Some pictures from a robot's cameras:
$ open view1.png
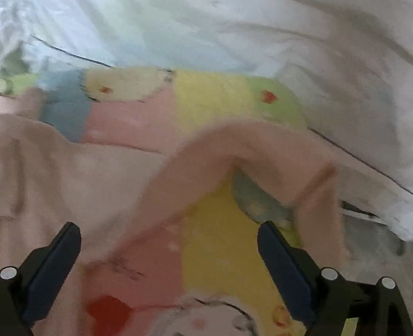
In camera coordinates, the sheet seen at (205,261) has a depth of 8 in.
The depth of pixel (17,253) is 6 in.
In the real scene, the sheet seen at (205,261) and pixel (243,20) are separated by 14 in, point to point.
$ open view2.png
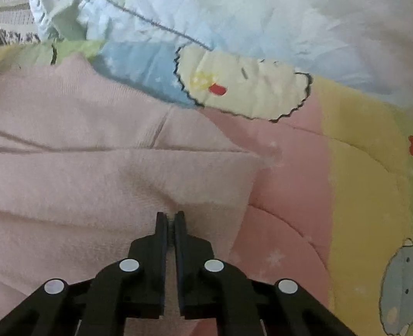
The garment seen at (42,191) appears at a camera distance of 5 in.
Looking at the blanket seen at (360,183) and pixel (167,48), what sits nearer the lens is the blanket seen at (360,183).
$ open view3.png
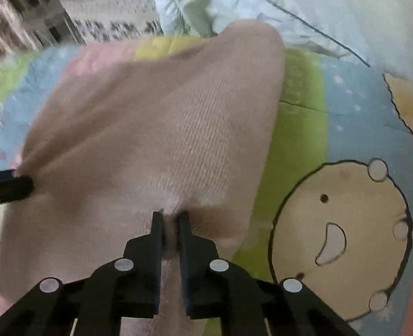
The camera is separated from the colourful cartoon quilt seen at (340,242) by 6 in.
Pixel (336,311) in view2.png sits 5 in from the camera.
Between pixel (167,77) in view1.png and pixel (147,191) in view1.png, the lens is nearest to pixel (147,191) in view1.png.
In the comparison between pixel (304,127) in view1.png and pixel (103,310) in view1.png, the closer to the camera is pixel (103,310) in view1.png.
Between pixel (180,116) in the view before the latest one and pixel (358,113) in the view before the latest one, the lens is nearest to pixel (180,116) in the view before the latest one.
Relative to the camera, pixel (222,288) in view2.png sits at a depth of 3 in.
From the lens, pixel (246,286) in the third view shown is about 3 in away.
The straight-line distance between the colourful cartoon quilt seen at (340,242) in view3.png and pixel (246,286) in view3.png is 5 in.
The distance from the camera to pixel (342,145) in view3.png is 7 in.
